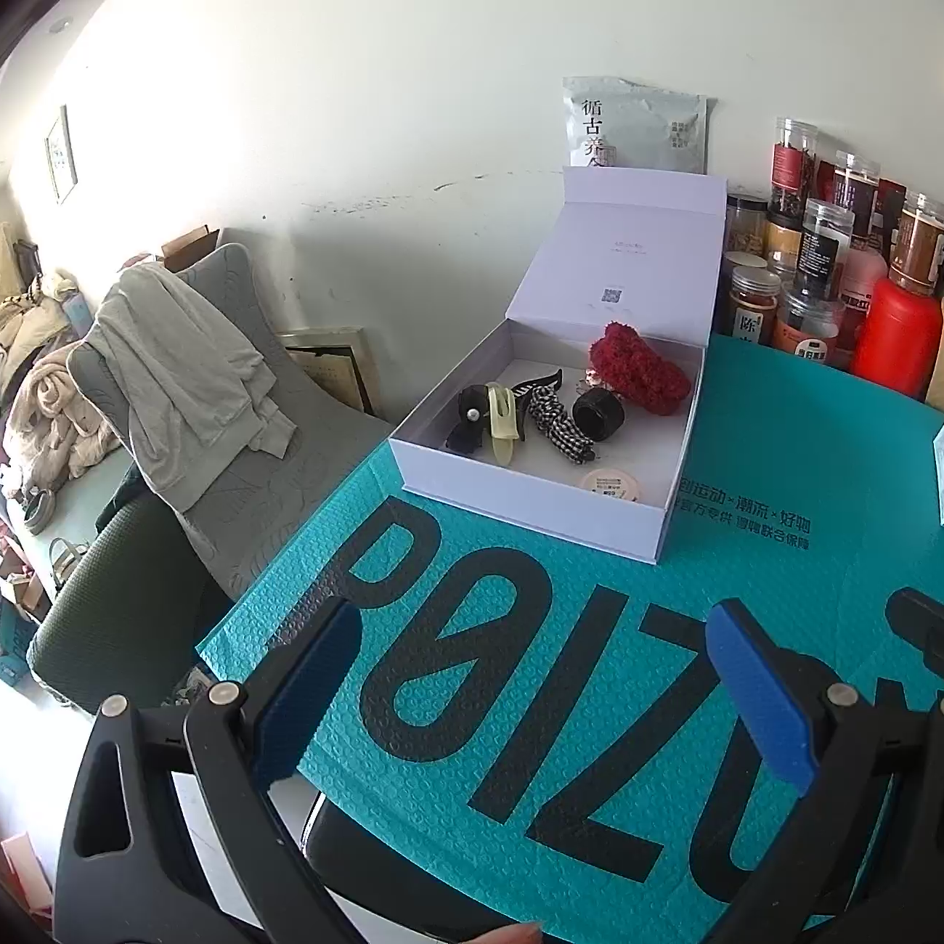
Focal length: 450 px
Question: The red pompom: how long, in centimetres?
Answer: about 9.6cm

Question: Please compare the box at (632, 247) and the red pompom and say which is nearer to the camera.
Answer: the red pompom

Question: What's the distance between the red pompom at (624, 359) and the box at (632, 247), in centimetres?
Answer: about 20.9cm

